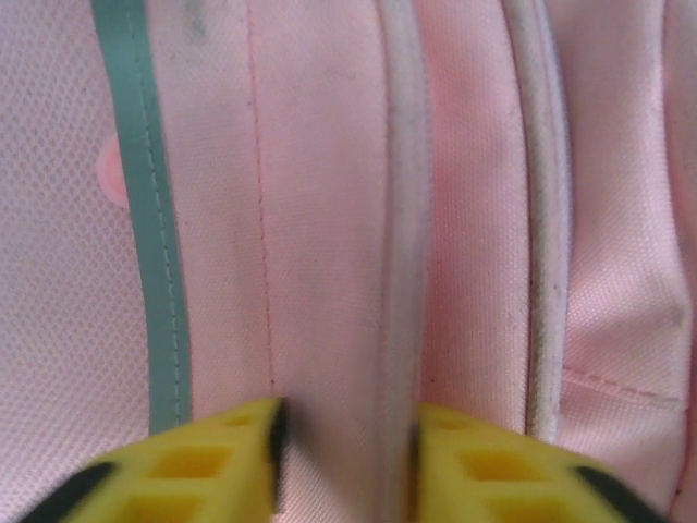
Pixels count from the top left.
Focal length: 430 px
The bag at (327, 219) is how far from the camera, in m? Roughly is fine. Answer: 0.09 meters.
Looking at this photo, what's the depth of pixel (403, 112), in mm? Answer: 83 millimeters.
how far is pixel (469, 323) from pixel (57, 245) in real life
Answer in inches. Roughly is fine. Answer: 4 inches.
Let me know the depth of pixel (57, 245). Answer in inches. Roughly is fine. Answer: 4 inches.
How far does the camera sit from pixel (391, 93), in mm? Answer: 83 millimeters.
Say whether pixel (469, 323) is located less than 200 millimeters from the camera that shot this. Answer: Yes.
